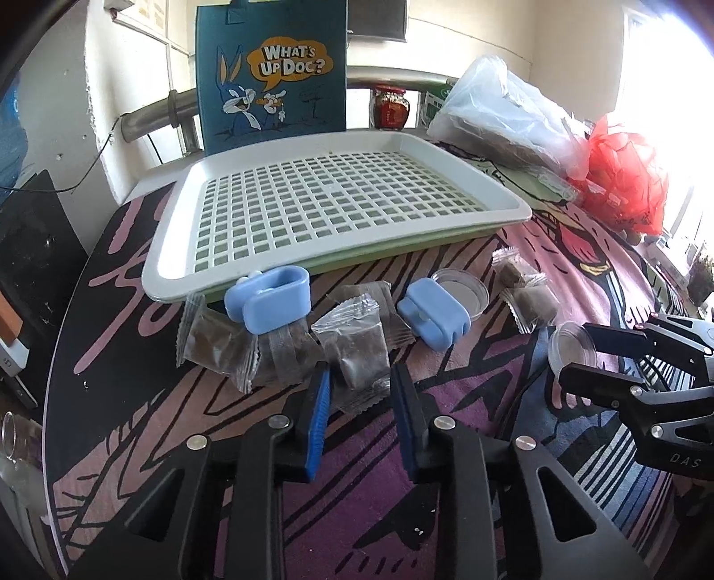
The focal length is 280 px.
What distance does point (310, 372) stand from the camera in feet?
0.440

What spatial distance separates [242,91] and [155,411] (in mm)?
461

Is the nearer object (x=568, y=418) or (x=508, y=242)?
(x=568, y=418)

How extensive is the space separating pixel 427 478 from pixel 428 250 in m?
0.177

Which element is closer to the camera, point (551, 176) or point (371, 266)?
point (371, 266)

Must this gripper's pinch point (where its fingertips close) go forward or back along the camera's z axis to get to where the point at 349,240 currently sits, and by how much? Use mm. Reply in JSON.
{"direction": "forward", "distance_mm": 23}

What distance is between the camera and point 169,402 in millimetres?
117

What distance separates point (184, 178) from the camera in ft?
0.762

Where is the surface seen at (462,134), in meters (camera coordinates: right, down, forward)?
(0.185, -0.296, 0.404)

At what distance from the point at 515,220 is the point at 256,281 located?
0.656 ft

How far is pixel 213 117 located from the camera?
327 millimetres

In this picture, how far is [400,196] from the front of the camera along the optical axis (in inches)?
9.83

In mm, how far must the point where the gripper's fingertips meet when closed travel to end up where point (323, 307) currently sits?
53

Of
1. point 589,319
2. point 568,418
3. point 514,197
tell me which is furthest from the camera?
point 514,197

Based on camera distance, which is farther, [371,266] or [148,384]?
[371,266]

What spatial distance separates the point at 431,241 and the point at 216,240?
0.169 meters

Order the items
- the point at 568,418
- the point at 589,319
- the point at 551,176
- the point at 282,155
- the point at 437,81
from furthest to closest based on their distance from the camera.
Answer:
the point at 437,81, the point at 551,176, the point at 282,155, the point at 589,319, the point at 568,418

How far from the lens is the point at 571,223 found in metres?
0.277

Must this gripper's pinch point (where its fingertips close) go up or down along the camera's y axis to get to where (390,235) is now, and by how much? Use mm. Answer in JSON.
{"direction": "up", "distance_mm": 73}

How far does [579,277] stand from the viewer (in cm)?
20.3

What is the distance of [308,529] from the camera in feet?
0.278

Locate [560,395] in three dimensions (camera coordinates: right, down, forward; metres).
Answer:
(0.123, 0.058, 0.127)

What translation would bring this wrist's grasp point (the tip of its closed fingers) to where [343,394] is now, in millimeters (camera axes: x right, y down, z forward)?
(-7, 9, -10)

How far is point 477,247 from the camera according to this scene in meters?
0.219

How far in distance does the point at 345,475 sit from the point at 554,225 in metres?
0.336

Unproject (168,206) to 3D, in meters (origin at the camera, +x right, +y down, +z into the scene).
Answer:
(-0.168, -0.082, 0.190)

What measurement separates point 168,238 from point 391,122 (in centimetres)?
51.6
